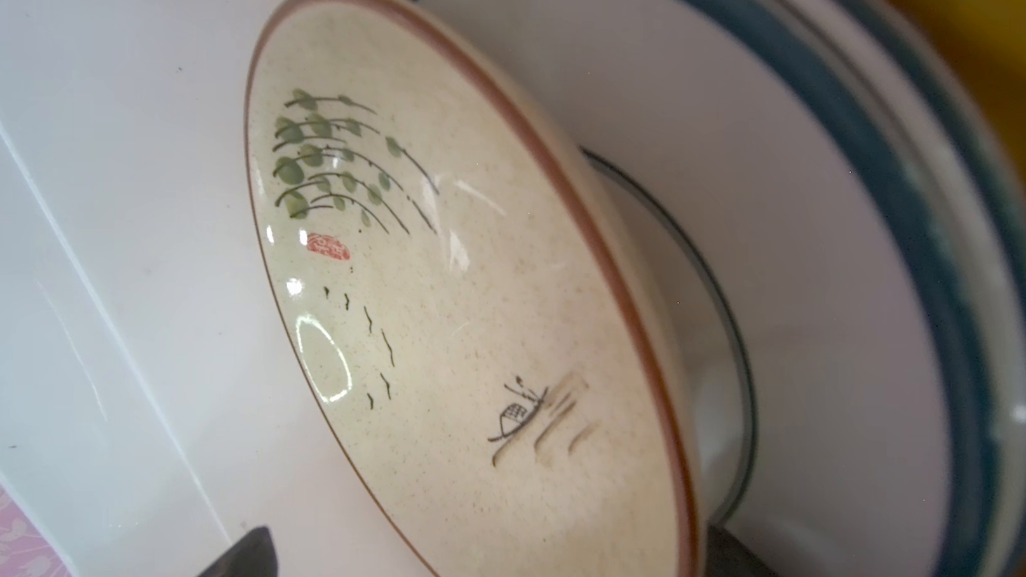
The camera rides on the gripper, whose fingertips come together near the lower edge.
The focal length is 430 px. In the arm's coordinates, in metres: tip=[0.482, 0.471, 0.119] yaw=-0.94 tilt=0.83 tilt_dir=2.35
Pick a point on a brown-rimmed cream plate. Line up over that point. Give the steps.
Brown-rimmed cream plate: pixel (474, 317)
Spot straight below the gripper: (574, 461)
Error right in the picture ≈ -0.041 m
Error up in the picture ≈ 0.021 m
Picture right, in the arm's axes = (cos(yaw), sin(yaw)) = (cos(-0.94), sin(-0.94)) = (0.590, -0.808)
Picture up, in the arm's axes = (-sin(yaw), cos(yaw)) = (0.808, 0.590)
Move = error right * picture right + error up * picture up = -0.041 * (0.590, -0.808) + 0.021 * (0.808, 0.590) = (-0.007, 0.046) m
Goal = tip + move = (0.482, 0.471) + (-0.007, 0.046) = (0.475, 0.517) m
Length of the move = sqrt((-0.007)^2 + 0.046^2) = 0.047 m
Lined up to begin with (within 0.02 m)? 0.047 >= 0.02, so no
